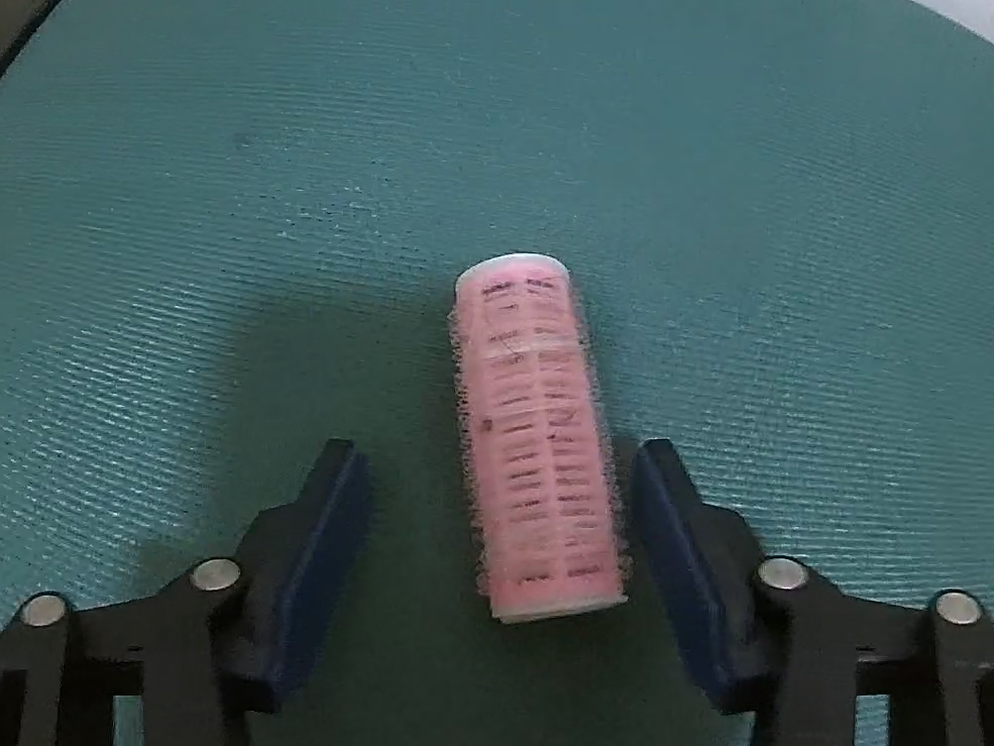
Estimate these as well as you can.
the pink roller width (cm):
2.7
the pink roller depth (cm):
11.0
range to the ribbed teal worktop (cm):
17.2
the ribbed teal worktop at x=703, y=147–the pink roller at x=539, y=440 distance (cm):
10.6
